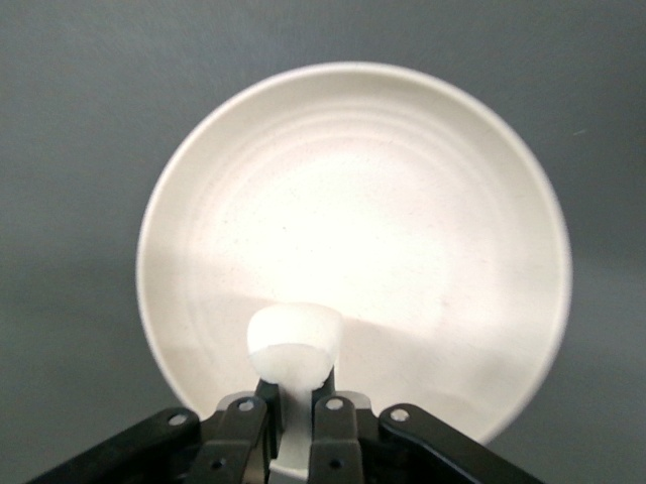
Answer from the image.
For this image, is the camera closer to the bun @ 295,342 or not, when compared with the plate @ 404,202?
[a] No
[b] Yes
b
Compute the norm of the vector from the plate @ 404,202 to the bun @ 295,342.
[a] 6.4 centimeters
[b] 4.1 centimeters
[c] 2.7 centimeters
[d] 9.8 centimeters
d
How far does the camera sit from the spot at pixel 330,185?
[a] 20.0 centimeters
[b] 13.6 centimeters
a
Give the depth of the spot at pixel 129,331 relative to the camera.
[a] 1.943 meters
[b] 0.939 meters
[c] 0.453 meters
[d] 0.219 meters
d
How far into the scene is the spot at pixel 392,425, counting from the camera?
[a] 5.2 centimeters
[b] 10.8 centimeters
b
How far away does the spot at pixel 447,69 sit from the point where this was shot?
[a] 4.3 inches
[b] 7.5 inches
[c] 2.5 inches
b
